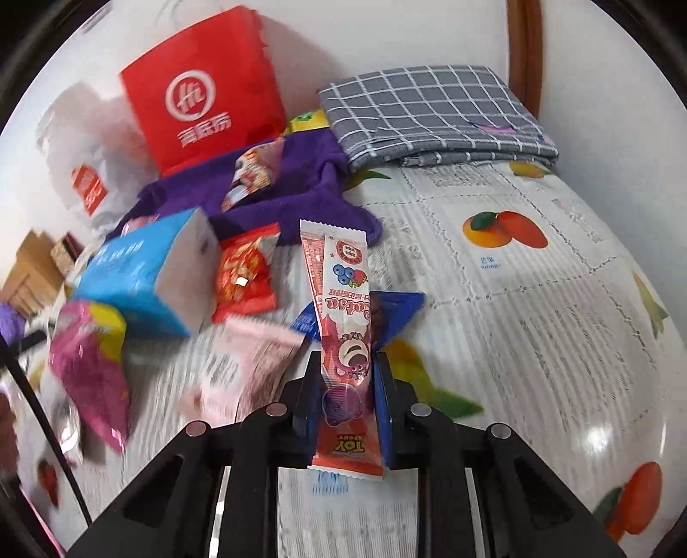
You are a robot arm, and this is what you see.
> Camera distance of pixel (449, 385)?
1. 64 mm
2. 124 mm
2
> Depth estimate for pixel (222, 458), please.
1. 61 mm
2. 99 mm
1
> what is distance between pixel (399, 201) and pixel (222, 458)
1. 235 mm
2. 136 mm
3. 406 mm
1
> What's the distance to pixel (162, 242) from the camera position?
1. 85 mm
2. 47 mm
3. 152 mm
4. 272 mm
3
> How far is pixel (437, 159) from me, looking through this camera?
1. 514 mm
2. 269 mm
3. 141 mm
2
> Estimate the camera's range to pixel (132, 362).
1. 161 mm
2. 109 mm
1
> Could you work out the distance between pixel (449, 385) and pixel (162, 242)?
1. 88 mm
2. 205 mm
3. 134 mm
2
